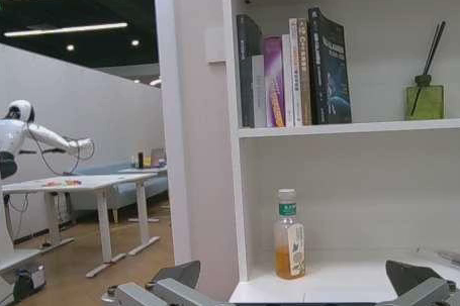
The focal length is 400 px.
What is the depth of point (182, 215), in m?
1.163
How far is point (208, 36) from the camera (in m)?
1.098
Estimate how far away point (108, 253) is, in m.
3.546
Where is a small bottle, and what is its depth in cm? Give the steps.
Pixel: (288, 229)
Opposite edges: (287, 189), (290, 278)
Apparent span = sqrt((290 - 287)^2 + (278 - 189)^2) = 89 px
Real span ≈ 20.5 cm
Distance = focal length * real span / apparent span = 400 * 20.5 / 89 = 92.1 cm
